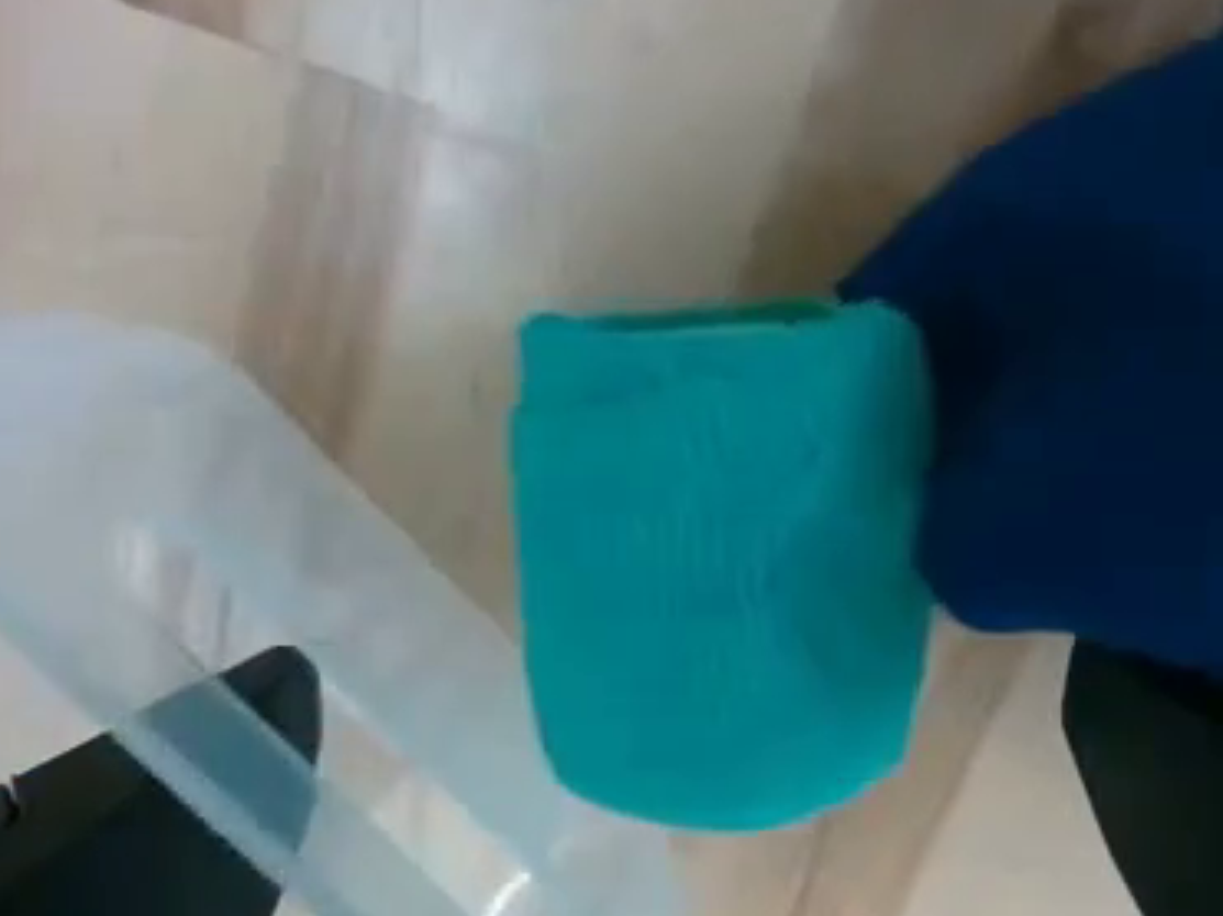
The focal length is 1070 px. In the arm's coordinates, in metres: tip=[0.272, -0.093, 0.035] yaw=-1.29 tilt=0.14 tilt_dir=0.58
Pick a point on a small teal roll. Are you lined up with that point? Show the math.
Small teal roll: pixel (723, 561)
Going straight down, the gripper lands at: (725, 703)
Offset right in the picture ≈ -0.001 m
Offset up in the picture ≈ 0.016 m
Picture right, in the arm's axes = (cos(yaw), sin(yaw)) = (cos(-1.29), sin(-1.29)) = (0.277, -0.961)
Picture up, in the arm's axes = (-sin(yaw), cos(yaw)) = (0.961, 0.277)
Move = offset right · picture right + offset up · picture up = -0.001 · (0.277, -0.961) + 0.016 · (0.961, 0.277) = (0.015, 0.005) m
New position = tip + move = (0.272, -0.093) + (0.015, 0.005) = (0.287, -0.088) m
Length of the move = √(0.015² + 0.005²) = 0.016 m
Lined up (within 0.02 m)? 0.016 < 0.02, so yes
